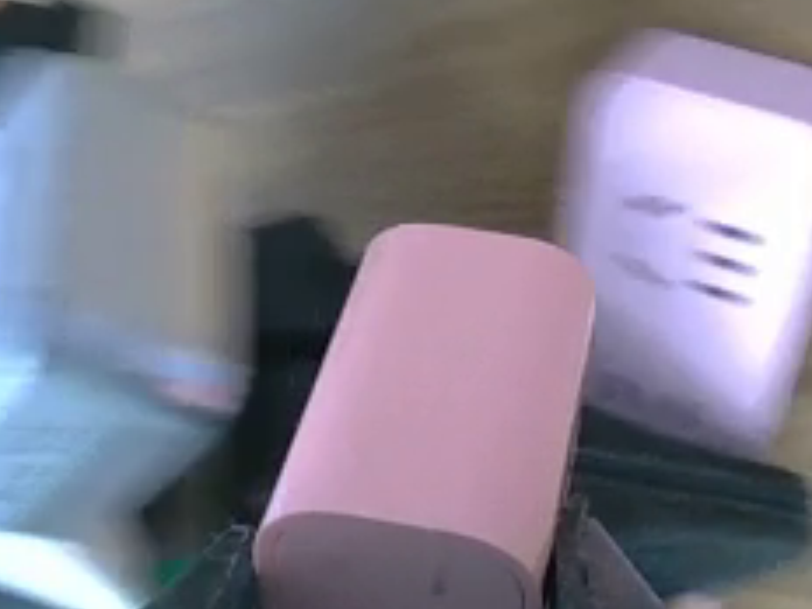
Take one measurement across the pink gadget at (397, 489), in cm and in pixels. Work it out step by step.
Real size: about 2.5 cm
Edge pixels: (286, 471), (555, 516)
Apparent size = sqrt((555 - 286)^2 + (516 - 471)^2) = 273 px
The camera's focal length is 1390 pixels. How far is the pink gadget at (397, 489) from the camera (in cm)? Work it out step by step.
Distance from the camera = focal length * real size / apparent size = 1390 * 2.5 / 273 = 12.7 cm
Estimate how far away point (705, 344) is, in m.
0.25
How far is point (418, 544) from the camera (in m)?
0.12
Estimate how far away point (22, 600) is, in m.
0.21
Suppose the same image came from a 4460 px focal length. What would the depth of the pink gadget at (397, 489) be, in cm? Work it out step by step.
Distance from the camera = focal length * real size / apparent size = 4460 * 2.5 / 273 = 40.8 cm
